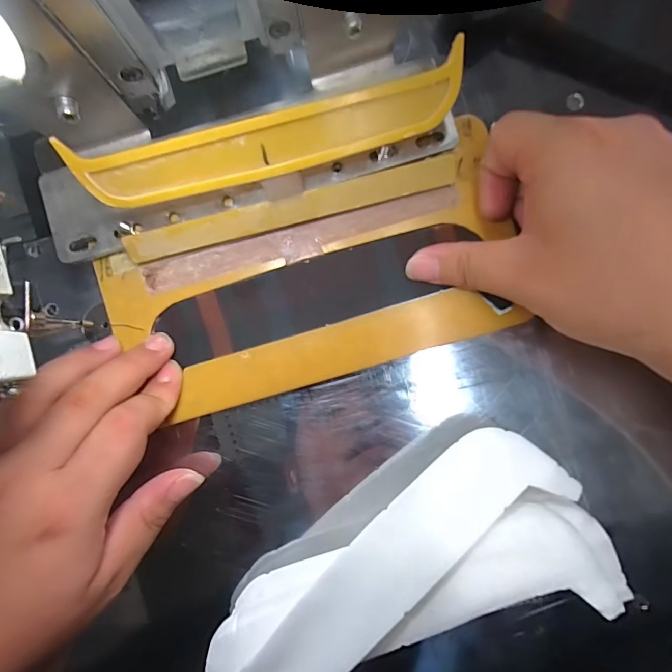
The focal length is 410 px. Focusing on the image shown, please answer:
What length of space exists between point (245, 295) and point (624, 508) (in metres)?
0.241

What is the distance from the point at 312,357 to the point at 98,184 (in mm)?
132

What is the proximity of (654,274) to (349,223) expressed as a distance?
139mm

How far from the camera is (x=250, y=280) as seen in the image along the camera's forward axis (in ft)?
0.729

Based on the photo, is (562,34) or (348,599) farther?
(562,34)

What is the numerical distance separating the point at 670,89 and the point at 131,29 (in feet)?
0.890

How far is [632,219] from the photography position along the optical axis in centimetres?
14.5

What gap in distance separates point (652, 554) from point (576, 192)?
8.09 inches

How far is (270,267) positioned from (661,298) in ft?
0.565

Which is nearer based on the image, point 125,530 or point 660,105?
point 125,530

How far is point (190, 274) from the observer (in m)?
0.226

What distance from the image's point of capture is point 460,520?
0.192 meters

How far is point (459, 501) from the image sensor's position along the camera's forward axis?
0.638ft

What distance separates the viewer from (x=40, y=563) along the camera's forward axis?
0.538 feet

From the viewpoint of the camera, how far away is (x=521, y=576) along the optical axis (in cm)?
18.8

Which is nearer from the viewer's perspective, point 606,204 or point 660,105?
point 606,204

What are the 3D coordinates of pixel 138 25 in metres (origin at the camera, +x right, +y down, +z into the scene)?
(-0.082, -0.130, 0.170)

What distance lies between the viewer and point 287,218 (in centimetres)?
21.6

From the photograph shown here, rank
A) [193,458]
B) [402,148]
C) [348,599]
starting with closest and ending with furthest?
[348,599] < [402,148] < [193,458]

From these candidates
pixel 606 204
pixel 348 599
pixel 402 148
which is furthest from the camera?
pixel 402 148

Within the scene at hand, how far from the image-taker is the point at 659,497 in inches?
8.82

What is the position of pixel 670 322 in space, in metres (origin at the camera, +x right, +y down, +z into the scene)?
(0.119, -0.005, 0.146)

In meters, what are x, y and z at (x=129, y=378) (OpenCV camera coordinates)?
(-0.101, 0.020, 0.199)
